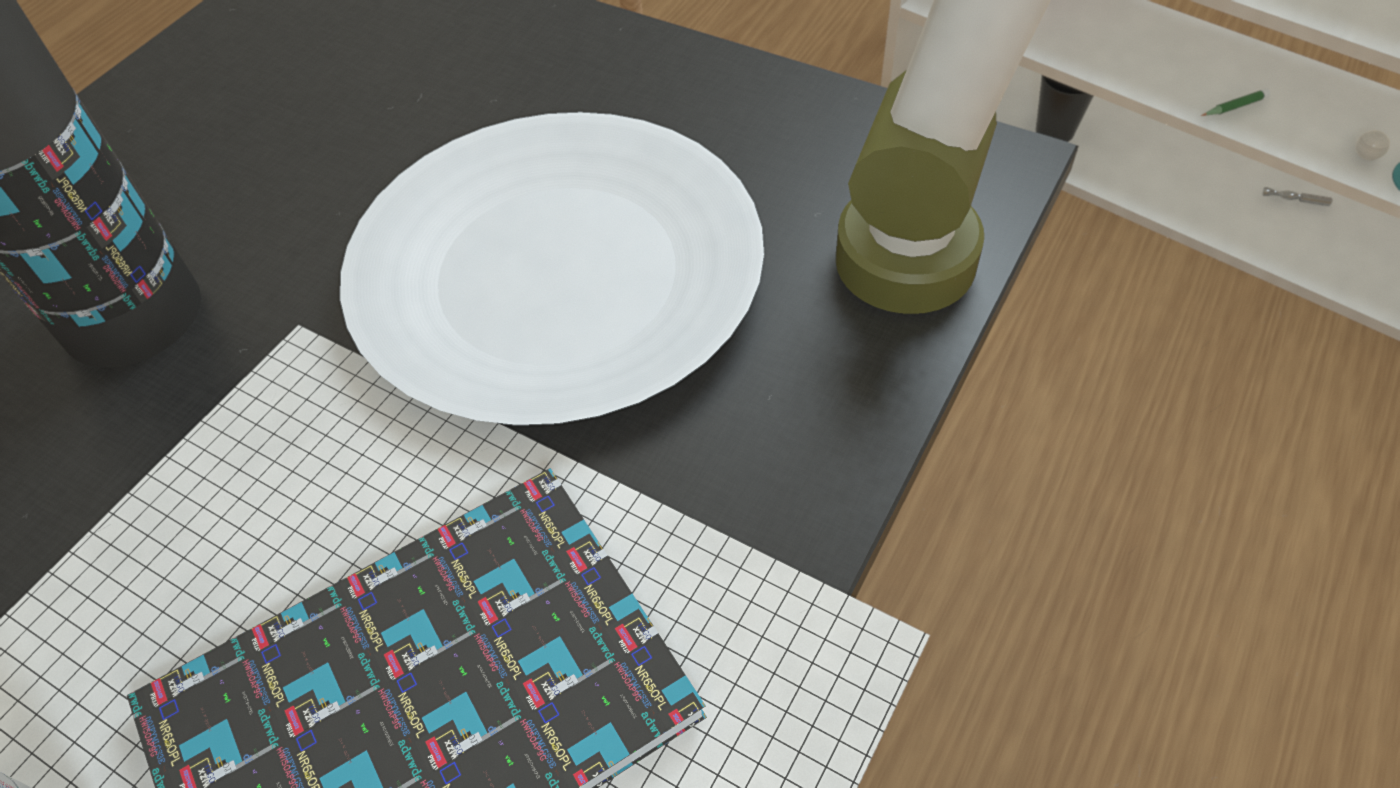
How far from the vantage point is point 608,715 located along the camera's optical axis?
0.489 m

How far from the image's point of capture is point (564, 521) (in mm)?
551

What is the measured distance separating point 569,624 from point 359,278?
278mm

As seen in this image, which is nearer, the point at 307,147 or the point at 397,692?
the point at 397,692

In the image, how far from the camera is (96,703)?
0.520 metres

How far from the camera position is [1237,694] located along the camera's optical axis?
3.658 ft

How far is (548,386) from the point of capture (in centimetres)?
61.4

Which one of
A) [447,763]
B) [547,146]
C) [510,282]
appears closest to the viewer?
[447,763]

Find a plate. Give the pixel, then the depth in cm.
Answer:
(551,268), 67.8 cm

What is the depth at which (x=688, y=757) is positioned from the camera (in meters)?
0.492

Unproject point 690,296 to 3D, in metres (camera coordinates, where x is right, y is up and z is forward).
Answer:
(-0.006, 0.061, 0.653)

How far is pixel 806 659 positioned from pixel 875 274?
0.775 feet

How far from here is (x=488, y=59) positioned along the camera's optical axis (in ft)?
2.680

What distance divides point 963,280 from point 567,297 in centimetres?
24.5

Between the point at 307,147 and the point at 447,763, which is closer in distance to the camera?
the point at 447,763

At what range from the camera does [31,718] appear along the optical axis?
517mm

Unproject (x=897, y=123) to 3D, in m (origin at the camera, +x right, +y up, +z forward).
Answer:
(0.107, 0.147, 0.568)

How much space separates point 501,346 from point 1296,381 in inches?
44.77
